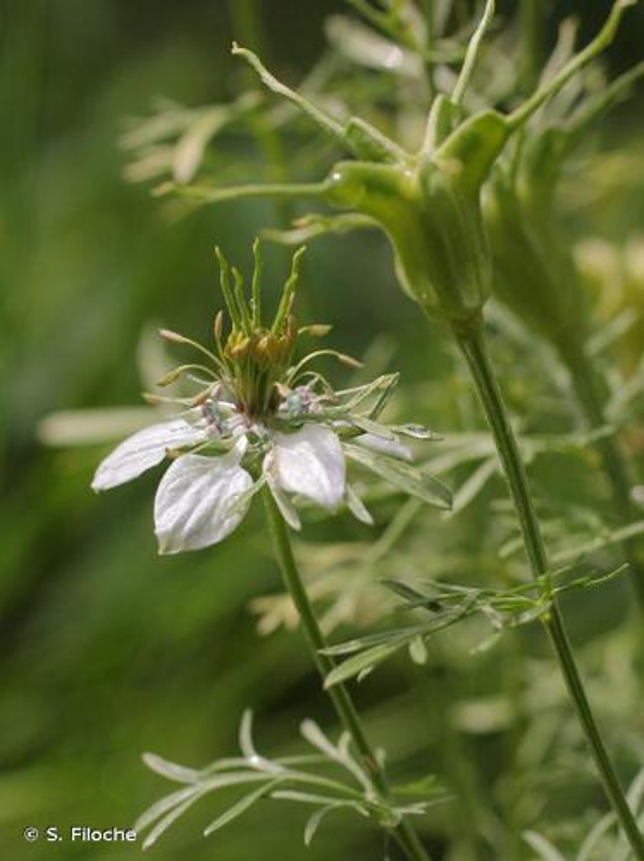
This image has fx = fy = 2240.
the white petal at 143,452 camera depth: 206 mm.
the green seed pod at 424,231 camera depth: 195 mm.
the point at 303,422 camera depth: 205 mm.
the white flower camera depth: 199 mm.
the point at 427,164 camera depth: 192 mm.
the point at 343,427 camera depth: 202 mm.
